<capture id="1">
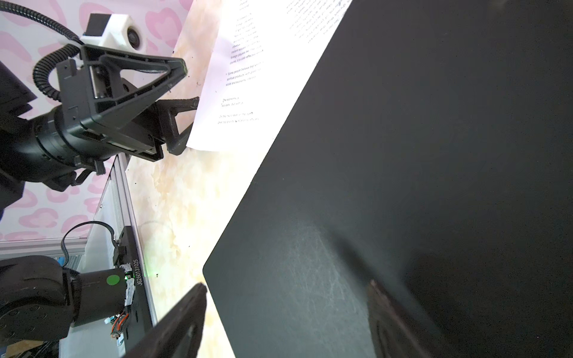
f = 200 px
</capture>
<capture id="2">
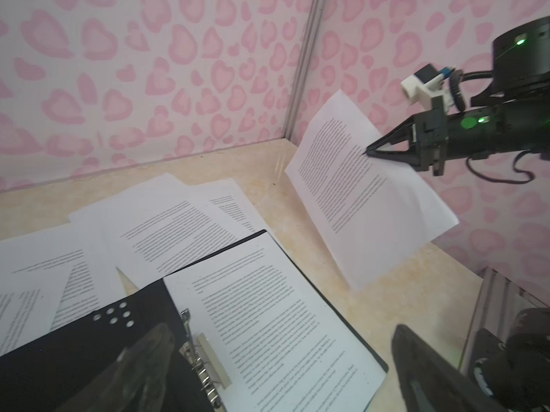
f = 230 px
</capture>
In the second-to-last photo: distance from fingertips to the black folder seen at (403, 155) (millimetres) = 96
